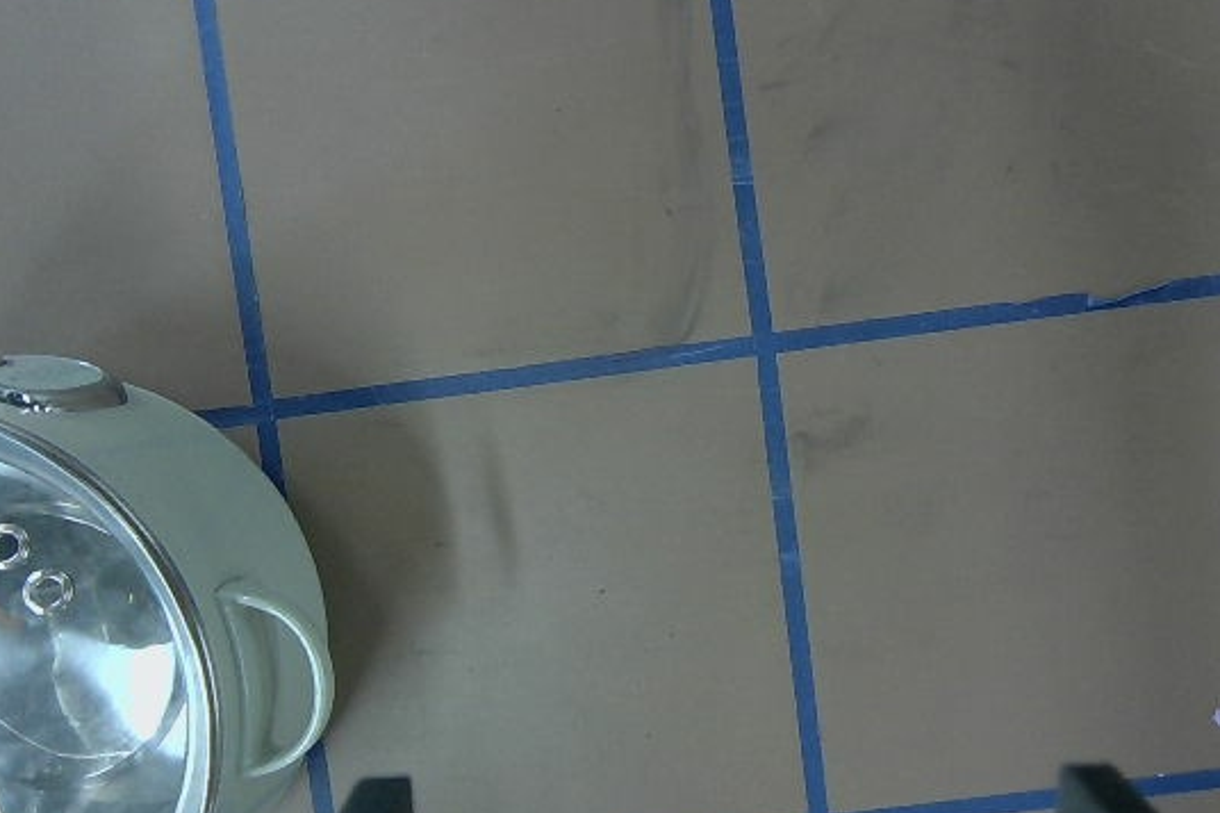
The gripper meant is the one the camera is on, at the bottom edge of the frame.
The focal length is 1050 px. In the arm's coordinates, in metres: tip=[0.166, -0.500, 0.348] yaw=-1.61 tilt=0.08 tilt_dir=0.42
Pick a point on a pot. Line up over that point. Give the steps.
Pot: pixel (126, 663)
Spot straight below the gripper: (703, 509)
Offset right in the picture ≈ -0.235 m
Offset up in the picture ≈ -0.050 m
Picture right, in the arm's axes = (cos(yaw), sin(yaw)) = (cos(-1.61), sin(-1.61)) = (-0.039, -0.999)
Picture up, in the arm's axes = (-sin(yaw), cos(yaw)) = (0.999, -0.039)
Move = offset right × picture right + offset up × picture up = -0.235 × (-0.039, -0.999) + (-0.050) × (0.999, -0.039) = (-0.041, 0.237) m
Target = tip + move = (0.166, -0.500) + (-0.041, 0.237) = (0.125, -0.263) m
Length of the move = √((-0.041)² + 0.237²) = 0.241 m
Lined up before moving (within 0.02 m)? 0.241 ≥ 0.02, so no
